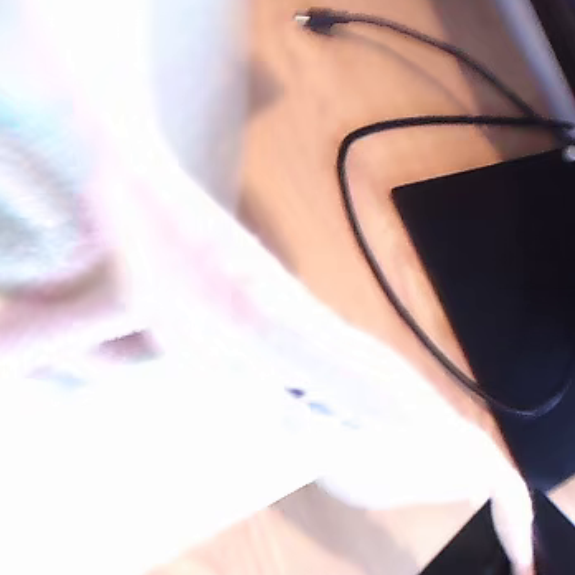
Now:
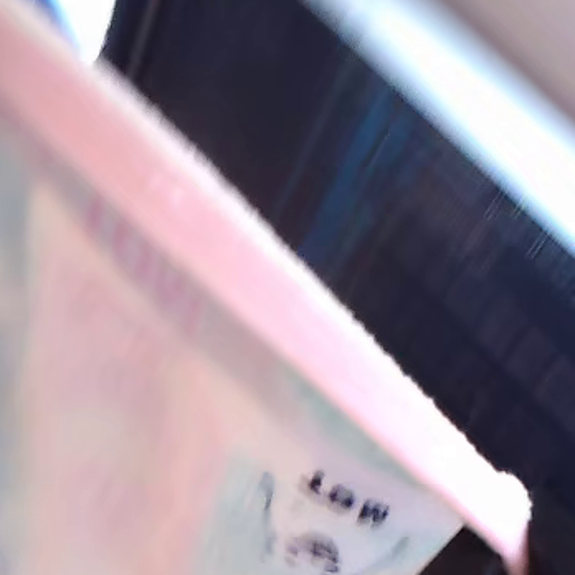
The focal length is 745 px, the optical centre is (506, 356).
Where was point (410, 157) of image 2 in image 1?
out of view
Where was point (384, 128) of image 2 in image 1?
out of view
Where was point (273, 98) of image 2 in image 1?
out of view
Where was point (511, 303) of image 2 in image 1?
out of view
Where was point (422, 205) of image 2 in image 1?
out of view
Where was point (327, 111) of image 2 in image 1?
out of view
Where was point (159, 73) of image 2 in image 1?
out of view
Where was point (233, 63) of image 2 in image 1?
out of view
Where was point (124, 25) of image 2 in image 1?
out of view
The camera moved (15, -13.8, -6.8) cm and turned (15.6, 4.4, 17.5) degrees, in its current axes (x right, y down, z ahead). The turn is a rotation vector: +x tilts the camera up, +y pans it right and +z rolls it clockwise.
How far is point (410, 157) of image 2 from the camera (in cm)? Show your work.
In image 1: out of view, so can't triangulate
Estimated depth ≈ 31.2 cm
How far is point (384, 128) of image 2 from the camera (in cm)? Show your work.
In image 1: out of view, so can't triangulate
Estimated depth ≈ 31.5 cm
